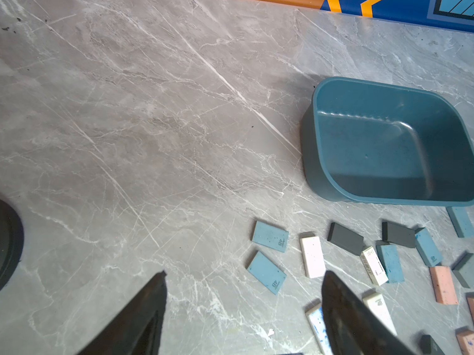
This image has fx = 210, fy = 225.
<question>What lateral correction lines the TCP up with the storage box at (374, 148)? Report lengths in cm. Leave out the unit. Count left as positive.</question>
<answer>-21.0</answer>
<question>fingertips to the storage box at (374, 148), forward component along the gripper's pointing direction only? Report lengths in cm. Leave out the unit.</question>
<answer>25.4</answer>
